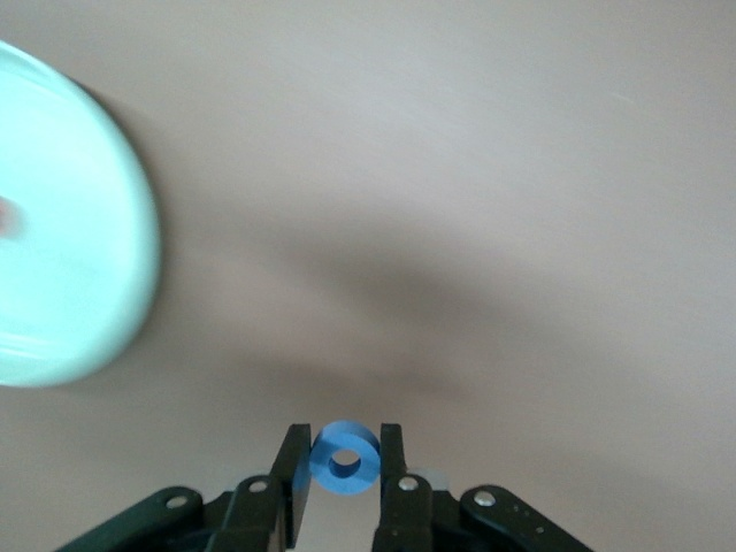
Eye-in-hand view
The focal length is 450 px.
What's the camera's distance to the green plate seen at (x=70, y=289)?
It's 10.7 in away.
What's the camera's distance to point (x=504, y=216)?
It's 9.8 in away.
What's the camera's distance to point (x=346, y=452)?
It's 8.4 in away.
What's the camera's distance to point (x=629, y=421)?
It's 10.7 in away.
